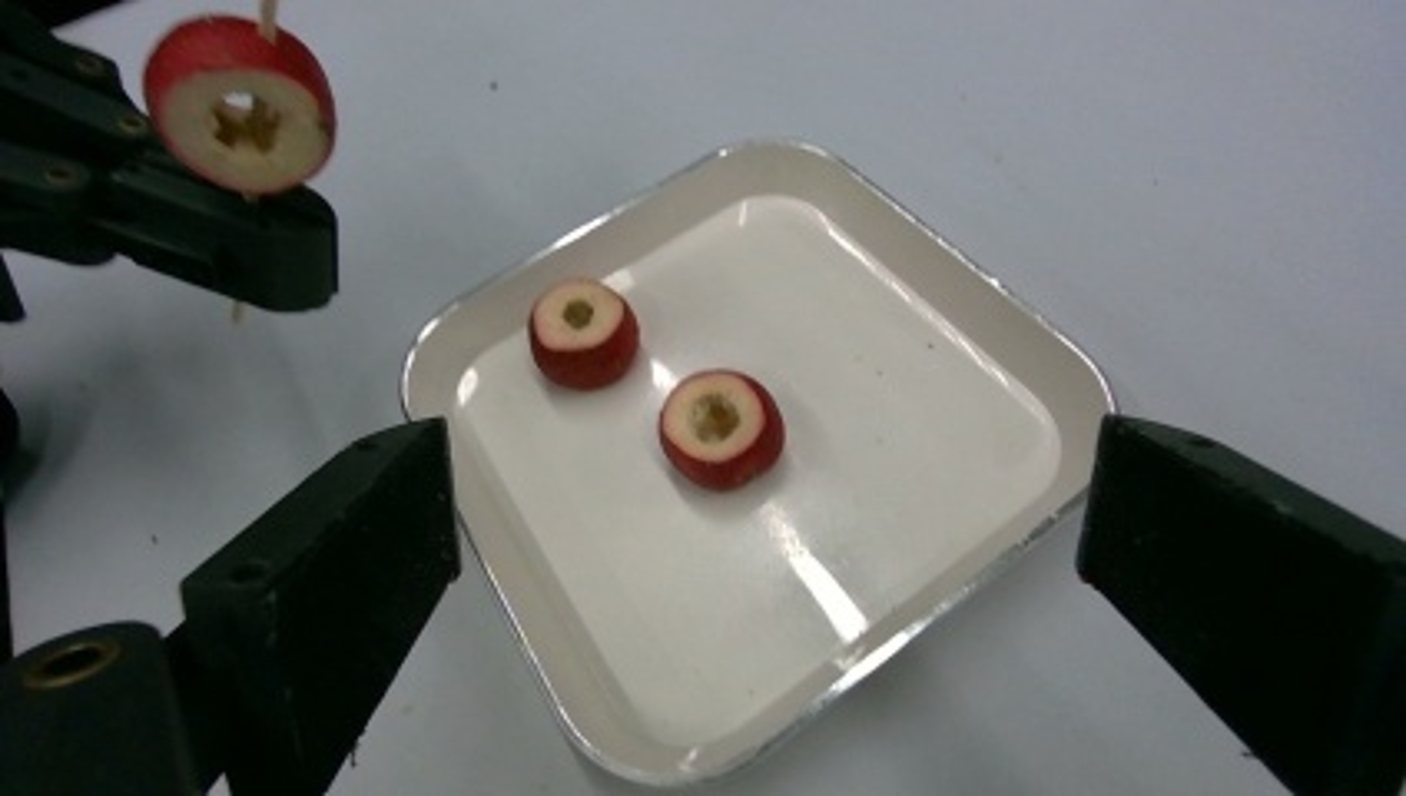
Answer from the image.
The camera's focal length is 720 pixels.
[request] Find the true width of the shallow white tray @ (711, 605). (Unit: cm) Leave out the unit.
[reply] 15.0
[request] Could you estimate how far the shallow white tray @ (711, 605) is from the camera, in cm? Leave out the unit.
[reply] 17.4
